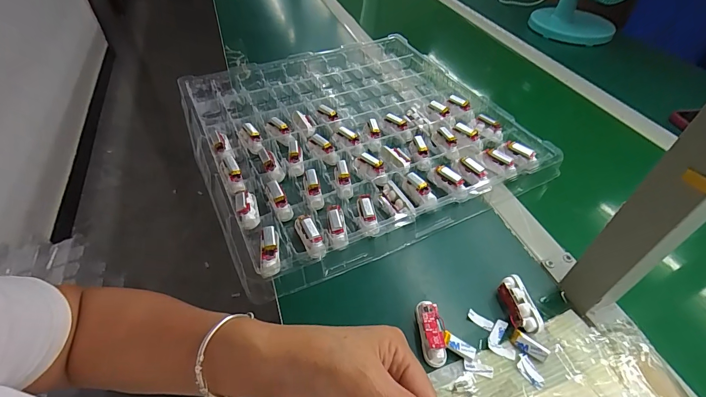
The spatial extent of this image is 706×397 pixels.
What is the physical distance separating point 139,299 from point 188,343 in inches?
2.98

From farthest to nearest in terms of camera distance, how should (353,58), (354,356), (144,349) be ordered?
(353,58)
(144,349)
(354,356)

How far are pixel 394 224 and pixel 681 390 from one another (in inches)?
11.87

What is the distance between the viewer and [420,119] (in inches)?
22.83

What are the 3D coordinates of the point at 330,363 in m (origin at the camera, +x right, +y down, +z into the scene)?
(-0.014, 0.102, 0.216)

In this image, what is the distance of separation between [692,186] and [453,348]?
0.227 m

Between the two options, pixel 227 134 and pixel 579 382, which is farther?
pixel 227 134

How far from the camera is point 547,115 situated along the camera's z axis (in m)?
1.111

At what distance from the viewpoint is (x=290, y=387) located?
23.0 centimetres

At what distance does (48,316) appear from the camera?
0.257m

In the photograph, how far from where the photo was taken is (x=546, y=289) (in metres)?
0.396

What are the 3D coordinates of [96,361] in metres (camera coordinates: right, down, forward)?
(-0.197, 0.125, 0.270)

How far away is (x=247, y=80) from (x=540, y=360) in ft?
2.156

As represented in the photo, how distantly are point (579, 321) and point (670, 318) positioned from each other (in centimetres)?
43.0

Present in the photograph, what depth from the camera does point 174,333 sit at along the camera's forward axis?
0.868 feet

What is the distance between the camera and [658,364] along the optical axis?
32.8cm

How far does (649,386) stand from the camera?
0.318 metres

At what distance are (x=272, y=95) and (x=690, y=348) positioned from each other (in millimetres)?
863

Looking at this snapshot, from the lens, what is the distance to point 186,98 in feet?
1.935

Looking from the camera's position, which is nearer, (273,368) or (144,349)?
(273,368)

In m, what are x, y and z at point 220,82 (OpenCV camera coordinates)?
(-0.250, -0.218, 0.661)

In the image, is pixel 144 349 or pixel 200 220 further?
pixel 200 220

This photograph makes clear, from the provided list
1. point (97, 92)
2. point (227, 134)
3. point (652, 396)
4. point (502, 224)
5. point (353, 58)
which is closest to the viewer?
point (652, 396)
